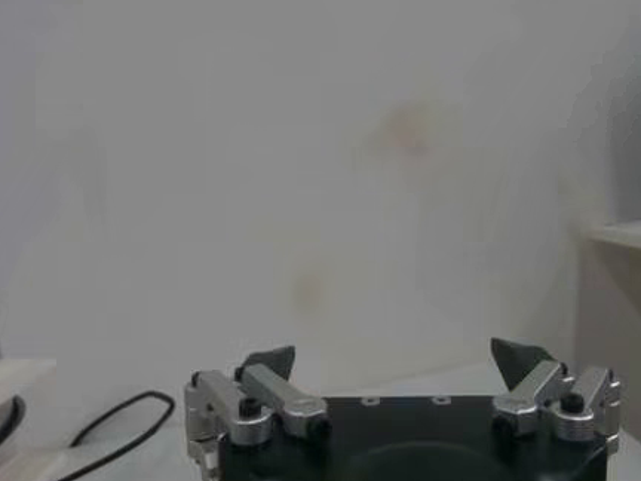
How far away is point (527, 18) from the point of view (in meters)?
0.624

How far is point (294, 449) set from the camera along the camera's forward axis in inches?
5.66

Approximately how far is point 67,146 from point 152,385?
308mm

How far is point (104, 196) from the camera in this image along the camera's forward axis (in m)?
0.615

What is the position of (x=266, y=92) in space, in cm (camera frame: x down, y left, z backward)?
(-18.2, 6.5, -61.1)

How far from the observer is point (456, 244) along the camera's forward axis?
0.649m

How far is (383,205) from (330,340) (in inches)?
7.53

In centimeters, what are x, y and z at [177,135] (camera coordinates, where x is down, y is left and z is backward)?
(-12.6, 17.1, -61.1)

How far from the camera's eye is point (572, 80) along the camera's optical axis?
2.092 ft

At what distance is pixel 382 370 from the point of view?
0.657 m

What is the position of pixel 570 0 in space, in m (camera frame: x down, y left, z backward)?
(-0.325, -0.339, -0.626)

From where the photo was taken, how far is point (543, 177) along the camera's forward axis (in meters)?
0.649

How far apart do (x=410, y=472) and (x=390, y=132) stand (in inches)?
21.38

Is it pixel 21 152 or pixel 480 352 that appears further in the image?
pixel 480 352

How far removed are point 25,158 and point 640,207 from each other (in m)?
0.810

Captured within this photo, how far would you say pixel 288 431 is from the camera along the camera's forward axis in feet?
0.491

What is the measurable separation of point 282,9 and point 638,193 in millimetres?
553

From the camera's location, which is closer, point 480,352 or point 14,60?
point 14,60

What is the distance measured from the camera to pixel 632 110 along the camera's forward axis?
648 millimetres

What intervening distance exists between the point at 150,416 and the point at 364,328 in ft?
0.963

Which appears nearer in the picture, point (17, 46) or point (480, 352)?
point (17, 46)
